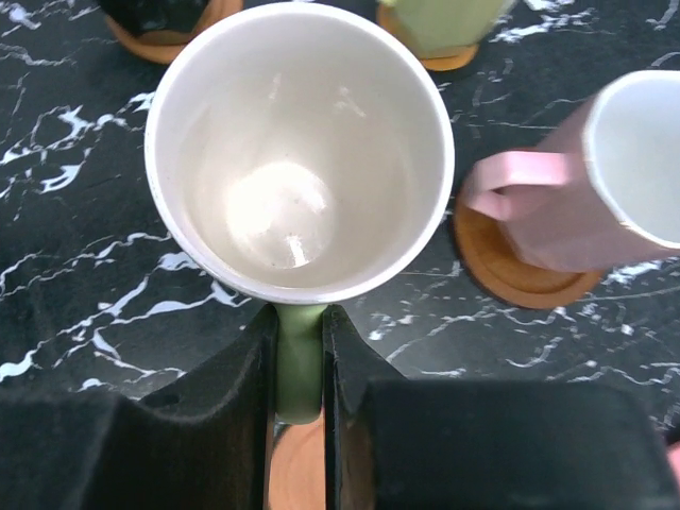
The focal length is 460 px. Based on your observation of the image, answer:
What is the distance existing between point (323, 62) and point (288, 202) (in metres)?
0.049

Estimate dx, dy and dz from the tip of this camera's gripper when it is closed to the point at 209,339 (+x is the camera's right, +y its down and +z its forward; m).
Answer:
(-0.066, 0.032, 0.125)

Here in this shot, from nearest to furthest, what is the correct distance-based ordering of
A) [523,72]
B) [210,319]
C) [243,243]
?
[243,243] → [210,319] → [523,72]

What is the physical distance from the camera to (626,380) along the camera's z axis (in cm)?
30.8

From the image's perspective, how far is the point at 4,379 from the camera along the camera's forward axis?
0.254m

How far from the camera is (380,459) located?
33mm

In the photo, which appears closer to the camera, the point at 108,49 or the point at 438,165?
the point at 438,165

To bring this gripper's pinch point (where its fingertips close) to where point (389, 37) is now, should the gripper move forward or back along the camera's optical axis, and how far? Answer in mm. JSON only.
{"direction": "back", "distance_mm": 21}

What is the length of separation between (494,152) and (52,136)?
291 millimetres

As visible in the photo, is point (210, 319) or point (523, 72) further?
point (523, 72)

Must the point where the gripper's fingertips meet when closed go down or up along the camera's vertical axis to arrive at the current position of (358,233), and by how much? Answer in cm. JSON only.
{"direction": "up", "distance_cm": 2.6}

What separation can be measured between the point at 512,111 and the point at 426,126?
0.233 meters

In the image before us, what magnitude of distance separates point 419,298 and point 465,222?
0.058 meters

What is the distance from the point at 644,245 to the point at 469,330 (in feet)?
0.402

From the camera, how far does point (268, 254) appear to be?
159 mm

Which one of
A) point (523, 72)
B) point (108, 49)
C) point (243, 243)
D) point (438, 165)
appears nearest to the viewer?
point (438, 165)

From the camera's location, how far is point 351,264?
0.484 ft

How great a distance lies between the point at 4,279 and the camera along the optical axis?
0.263 m

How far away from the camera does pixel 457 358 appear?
0.294 metres

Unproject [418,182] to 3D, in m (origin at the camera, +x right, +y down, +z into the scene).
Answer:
(0.023, -0.021, 0.135)

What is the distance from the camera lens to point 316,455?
0.866 feet

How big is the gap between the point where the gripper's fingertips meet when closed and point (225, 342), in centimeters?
14.3

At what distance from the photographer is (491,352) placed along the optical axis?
0.978ft

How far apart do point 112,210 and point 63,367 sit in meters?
0.096

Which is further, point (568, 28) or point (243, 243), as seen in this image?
point (568, 28)

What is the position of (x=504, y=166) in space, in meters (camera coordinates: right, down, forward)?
(0.072, -0.039, 0.205)

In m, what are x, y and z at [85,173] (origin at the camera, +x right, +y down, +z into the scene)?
(-0.159, -0.051, 0.281)
